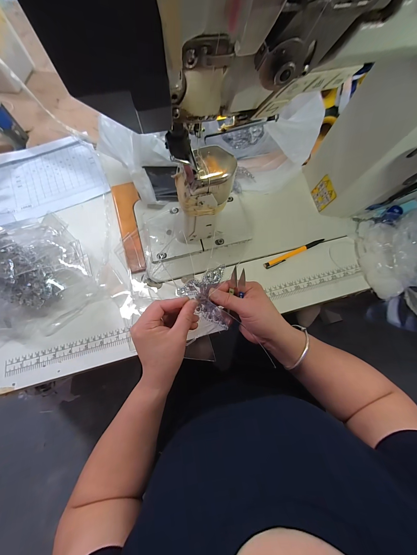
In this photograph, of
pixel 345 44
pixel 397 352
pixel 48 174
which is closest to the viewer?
pixel 345 44

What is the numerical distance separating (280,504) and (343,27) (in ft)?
1.122

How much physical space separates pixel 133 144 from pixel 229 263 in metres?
0.270

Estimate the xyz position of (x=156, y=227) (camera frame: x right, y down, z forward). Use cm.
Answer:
(-10.1, -9.7, 42.2)

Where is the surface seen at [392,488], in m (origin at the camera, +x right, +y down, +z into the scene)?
(0.151, 0.174, 0.179)

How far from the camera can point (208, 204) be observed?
0.302 m

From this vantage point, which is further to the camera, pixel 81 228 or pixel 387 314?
pixel 387 314

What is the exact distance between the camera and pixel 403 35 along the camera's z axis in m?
0.139

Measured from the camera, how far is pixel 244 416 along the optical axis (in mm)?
265

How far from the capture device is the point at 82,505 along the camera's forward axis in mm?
261

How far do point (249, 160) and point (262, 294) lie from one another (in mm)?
315

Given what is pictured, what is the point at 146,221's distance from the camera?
0.425 m

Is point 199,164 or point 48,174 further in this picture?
point 48,174

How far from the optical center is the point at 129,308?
385 mm

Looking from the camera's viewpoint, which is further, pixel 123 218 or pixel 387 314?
pixel 387 314

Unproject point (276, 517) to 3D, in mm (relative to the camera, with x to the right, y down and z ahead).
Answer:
(55, 195, 177)

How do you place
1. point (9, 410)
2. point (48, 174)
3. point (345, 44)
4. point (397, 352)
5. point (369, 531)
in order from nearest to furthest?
point (345, 44)
point (369, 531)
point (48, 174)
point (9, 410)
point (397, 352)

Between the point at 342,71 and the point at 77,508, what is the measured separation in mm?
513

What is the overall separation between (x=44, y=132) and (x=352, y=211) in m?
0.736

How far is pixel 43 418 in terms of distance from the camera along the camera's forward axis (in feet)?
3.170

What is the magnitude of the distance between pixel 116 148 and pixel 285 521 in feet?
1.667

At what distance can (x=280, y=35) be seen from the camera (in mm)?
120

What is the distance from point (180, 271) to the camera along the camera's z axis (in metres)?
0.413
